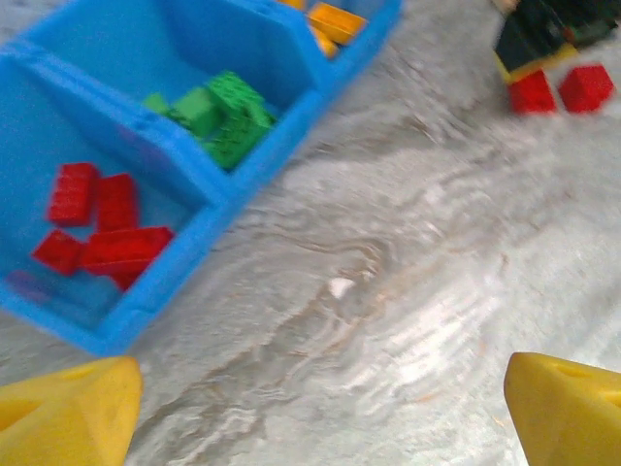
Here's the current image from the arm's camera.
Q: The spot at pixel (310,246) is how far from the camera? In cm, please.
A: 35.7 cm
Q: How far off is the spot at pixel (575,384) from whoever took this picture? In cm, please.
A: 7.1 cm
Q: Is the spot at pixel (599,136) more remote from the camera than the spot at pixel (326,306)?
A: Yes
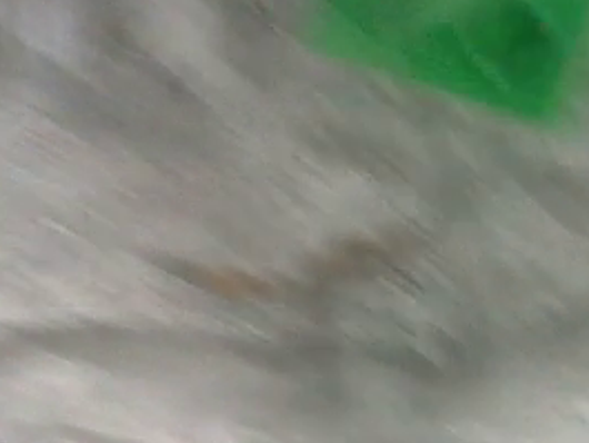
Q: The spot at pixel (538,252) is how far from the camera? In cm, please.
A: 11.8 cm
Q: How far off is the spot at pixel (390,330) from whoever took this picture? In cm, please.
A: 12.5 cm
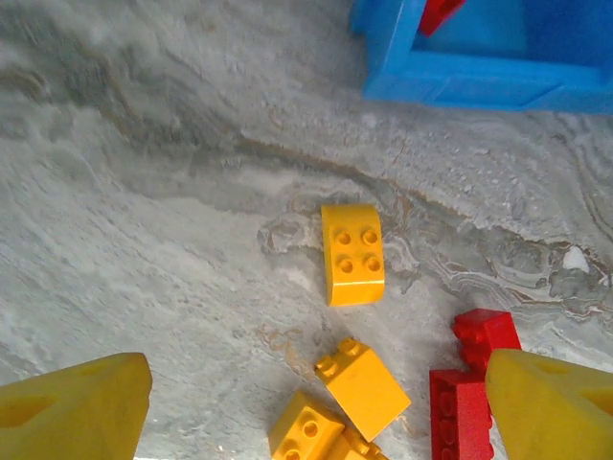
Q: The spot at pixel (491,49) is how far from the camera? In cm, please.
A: 27.4 cm
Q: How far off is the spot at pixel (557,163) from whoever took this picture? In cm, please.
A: 27.6 cm
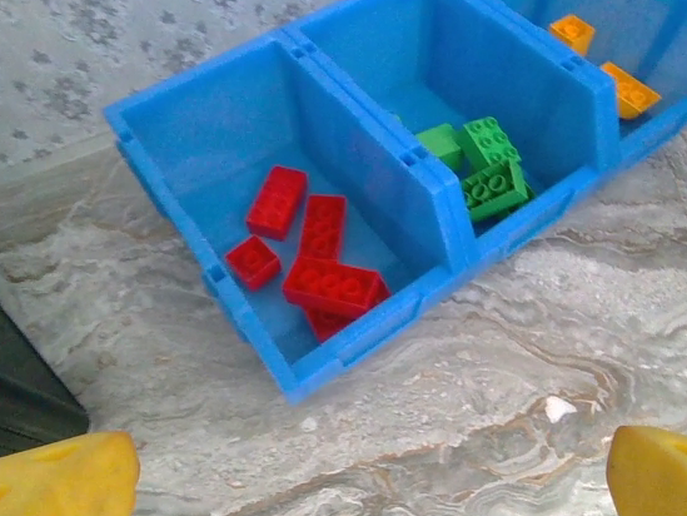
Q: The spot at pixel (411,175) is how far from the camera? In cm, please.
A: 31.8 cm
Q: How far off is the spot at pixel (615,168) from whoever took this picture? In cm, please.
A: 38.9 cm
